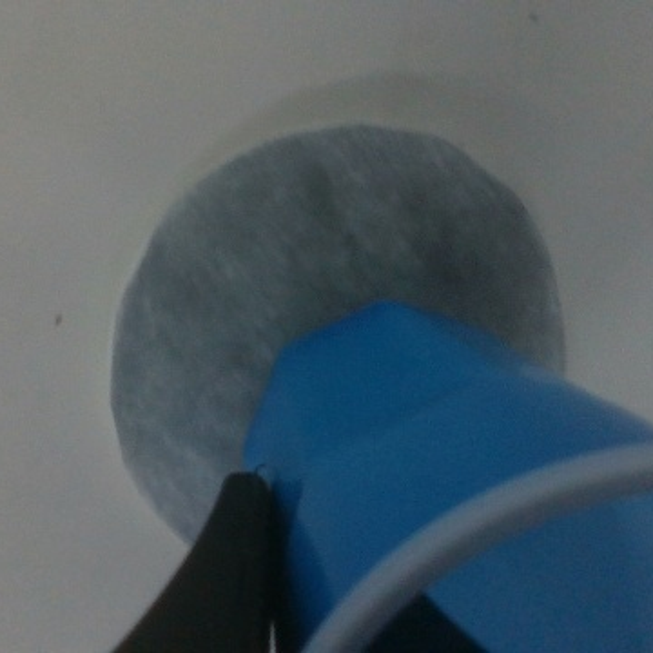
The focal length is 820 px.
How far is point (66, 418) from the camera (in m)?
0.156
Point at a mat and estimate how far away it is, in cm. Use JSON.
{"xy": [292, 272], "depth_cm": 15.7}
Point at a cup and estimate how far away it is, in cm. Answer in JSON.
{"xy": [472, 472], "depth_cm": 14.9}
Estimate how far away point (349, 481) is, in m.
0.139
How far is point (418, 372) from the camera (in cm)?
15.5
